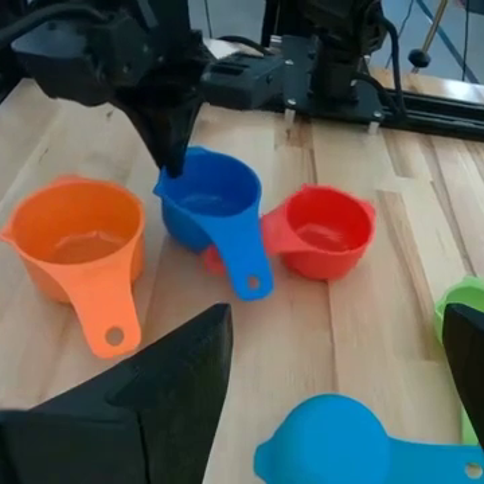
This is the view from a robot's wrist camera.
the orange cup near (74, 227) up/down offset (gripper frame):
down by 5.1 centimetres
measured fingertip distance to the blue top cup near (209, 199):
29.8 centimetres
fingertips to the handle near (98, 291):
21.3 centimetres
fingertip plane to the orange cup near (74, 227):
22.9 centimetres
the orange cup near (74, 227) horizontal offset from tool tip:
left by 19.1 centimetres
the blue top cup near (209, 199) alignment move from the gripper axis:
left by 9.5 centimetres, down by 4.2 centimetres
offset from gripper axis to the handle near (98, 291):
left by 13.9 centimetres, down by 6.6 centimetres
